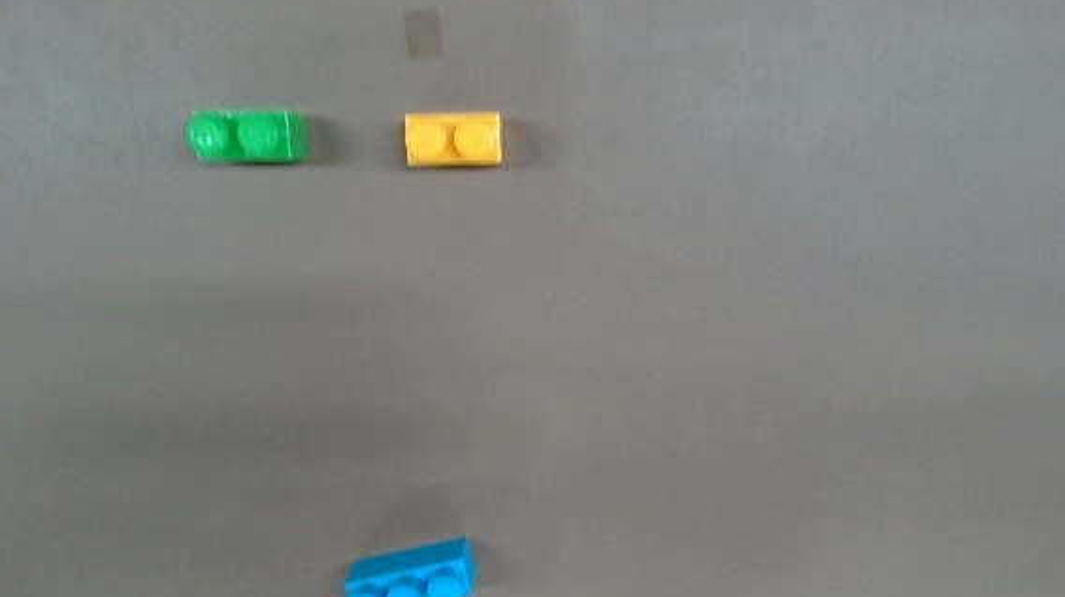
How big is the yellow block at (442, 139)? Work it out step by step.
Real size: about 6.0 cm
Opposite edges: (406, 140), (500, 138)
Size in pixels = sqrt((500 - 406)^2 + (140 - 138)^2) = 94 px
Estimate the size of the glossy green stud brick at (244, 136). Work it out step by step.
Real size: about 7.5 cm
Opposite edges: (187, 136), (306, 136)
Size in pixels = 306 - 187 = 119 px
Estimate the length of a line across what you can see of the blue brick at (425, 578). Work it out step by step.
Real size: about 10.0 cm
Opposite edges: (347, 596), (476, 568)
Size in pixels = sqrt((476 - 347)^2 + (596 - 568)^2) = 132 px
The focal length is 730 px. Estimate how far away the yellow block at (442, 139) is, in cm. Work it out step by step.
Distance = focal length * real size / size in pixels = 730 * 6.0 / 94 = 46.6 cm
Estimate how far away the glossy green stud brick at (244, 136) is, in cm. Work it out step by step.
Distance = focal length * real size / size in pixels = 730 * 7.5 / 119 = 46.0 cm
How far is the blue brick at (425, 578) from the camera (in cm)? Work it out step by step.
Distance = focal length * real size / size in pixels = 730 * 10.0 / 132 = 55.3 cm
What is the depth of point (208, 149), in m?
0.472
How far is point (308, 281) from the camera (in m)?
0.542
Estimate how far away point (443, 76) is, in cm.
50.5
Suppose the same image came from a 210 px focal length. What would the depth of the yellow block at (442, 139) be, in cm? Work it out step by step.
Distance = focal length * real size / size in pixels = 210 * 6.0 / 94 = 13.4 cm
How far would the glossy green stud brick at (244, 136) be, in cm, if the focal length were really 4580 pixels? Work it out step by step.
Distance = focal length * real size / size in pixels = 4580 * 7.5 / 119 = 288.7 cm
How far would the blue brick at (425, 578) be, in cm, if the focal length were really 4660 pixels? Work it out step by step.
Distance = focal length * real size / size in pixels = 4660 * 10.0 / 132 = 353.0 cm
